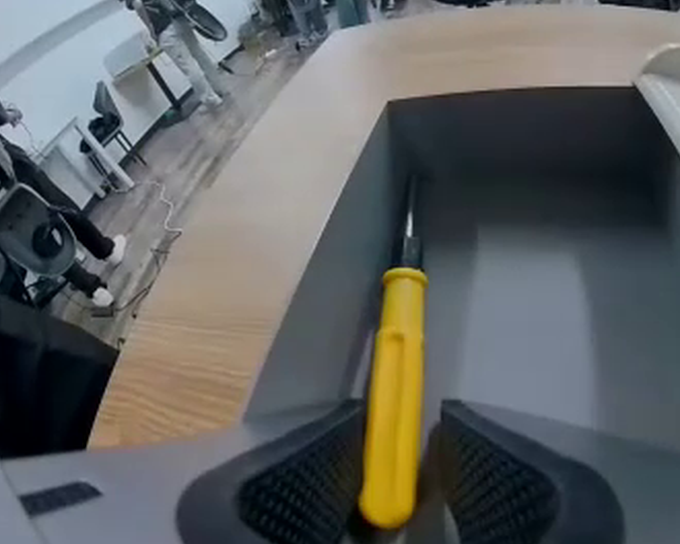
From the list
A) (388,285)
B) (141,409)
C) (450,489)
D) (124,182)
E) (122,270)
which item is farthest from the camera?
(124,182)

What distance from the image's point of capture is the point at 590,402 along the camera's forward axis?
8.6 centimetres

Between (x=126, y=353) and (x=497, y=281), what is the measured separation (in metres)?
0.23

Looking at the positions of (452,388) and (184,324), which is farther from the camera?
(184,324)

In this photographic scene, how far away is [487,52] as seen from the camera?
255mm

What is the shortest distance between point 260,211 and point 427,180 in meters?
0.12

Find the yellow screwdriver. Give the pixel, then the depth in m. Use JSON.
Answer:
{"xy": [392, 371], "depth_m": 0.111}

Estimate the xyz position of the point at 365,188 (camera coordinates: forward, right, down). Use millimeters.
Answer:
(128, 10, -35)

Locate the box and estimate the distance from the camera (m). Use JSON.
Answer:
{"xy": [600, 266], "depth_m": 0.106}

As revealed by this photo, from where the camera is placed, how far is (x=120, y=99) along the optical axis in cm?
257.2

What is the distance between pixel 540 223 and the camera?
0.13 meters

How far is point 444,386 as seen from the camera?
0.11m

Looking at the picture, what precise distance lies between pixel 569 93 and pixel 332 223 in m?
0.12

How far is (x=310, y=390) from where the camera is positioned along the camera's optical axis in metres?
0.12

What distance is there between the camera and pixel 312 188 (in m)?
0.22

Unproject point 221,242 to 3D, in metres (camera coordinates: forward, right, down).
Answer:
(0.219, -0.084, -0.020)

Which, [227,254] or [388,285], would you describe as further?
[227,254]

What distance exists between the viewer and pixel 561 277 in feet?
0.37

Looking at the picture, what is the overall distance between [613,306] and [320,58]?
0.45m
